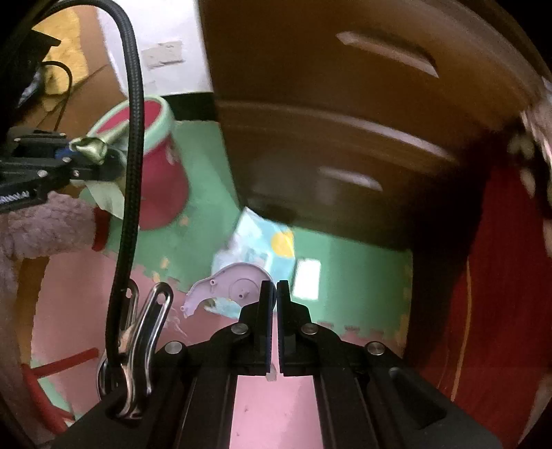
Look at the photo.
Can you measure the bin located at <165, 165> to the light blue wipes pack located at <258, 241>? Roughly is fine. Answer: Somewhere around 250 millimetres.
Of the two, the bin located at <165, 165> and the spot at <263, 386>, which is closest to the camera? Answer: The nearer one is the spot at <263, 386>.
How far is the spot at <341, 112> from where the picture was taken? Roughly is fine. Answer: Depth: 234 millimetres.
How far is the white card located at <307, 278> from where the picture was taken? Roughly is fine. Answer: Somewhere near 423 millimetres.
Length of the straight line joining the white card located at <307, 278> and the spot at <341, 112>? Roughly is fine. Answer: About 312 millimetres.
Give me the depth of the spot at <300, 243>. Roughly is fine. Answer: I'd estimate 463 millimetres.
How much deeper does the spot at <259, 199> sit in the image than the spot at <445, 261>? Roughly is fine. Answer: Around 182 millimetres, I think.
